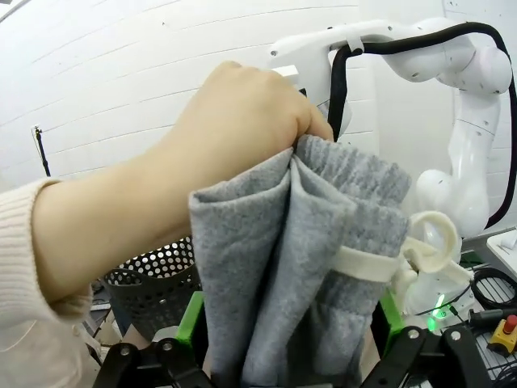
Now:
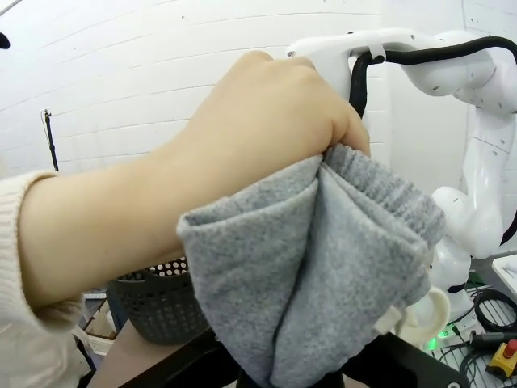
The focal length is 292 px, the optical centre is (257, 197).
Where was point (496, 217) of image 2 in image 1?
[481, 196]
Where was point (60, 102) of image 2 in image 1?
[50, 117]
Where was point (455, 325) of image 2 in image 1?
[452, 305]
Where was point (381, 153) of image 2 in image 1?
[371, 141]
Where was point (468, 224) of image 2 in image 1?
[453, 204]
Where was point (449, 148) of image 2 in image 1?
[437, 131]
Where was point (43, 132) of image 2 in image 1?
[35, 148]
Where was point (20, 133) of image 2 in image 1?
[13, 152]
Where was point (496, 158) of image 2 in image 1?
[480, 139]
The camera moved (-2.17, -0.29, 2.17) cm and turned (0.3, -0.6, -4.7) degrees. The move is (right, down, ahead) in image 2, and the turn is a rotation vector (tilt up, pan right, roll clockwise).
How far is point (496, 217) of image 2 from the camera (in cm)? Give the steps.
Same point in image 1: (481, 196)
Lens distortion: too large to triangulate
Depth ≈ 47.5 cm
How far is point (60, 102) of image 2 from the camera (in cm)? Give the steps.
Same point in image 1: (50, 117)
Lens distortion: too large to triangulate
Depth ≈ 169.9 cm
